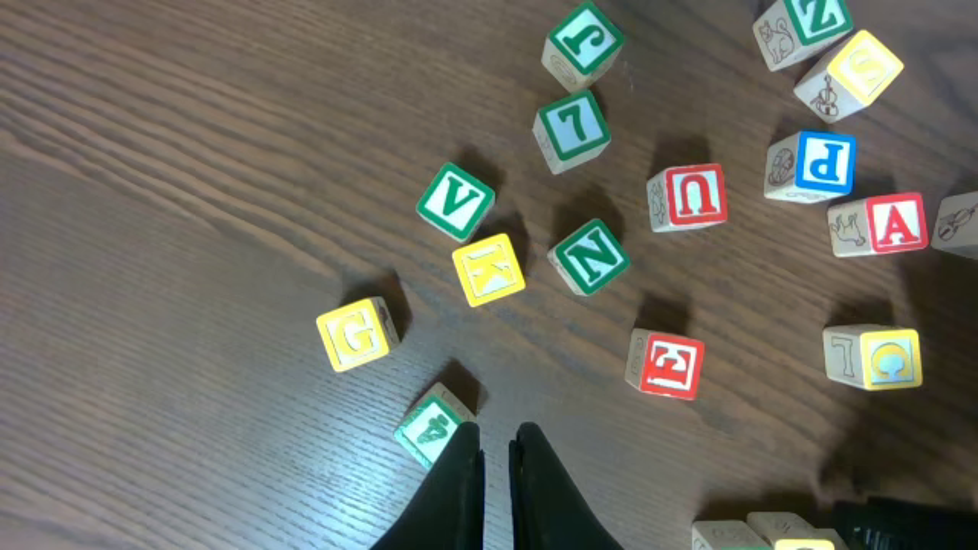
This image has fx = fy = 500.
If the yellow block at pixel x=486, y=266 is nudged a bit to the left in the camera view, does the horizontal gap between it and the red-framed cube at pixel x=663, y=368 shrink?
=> no
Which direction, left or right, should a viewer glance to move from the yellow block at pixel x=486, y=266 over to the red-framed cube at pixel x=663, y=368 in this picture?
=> right
